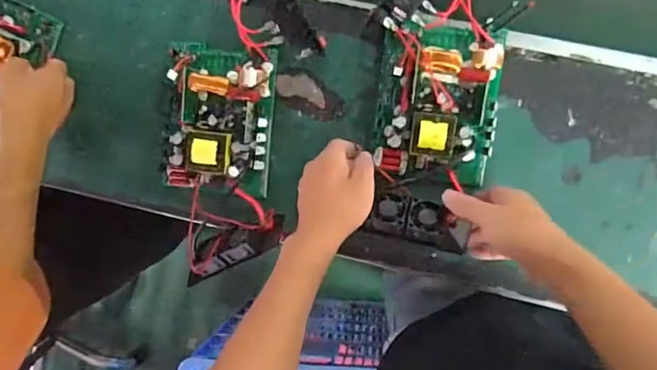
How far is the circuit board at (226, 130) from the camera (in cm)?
55.3
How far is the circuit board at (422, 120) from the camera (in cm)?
52.8
